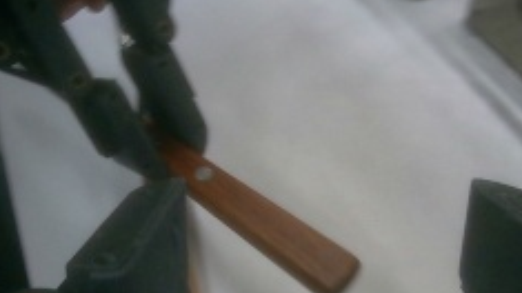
<question>how wide the wooden handle at (318,263) is? Measure in inches. Digits only.</question>
<answer>0.5</answer>
<question>The wooden handle at (318,263) — depth? Measure in inches. Digits only.</question>
<answer>5.7</answer>
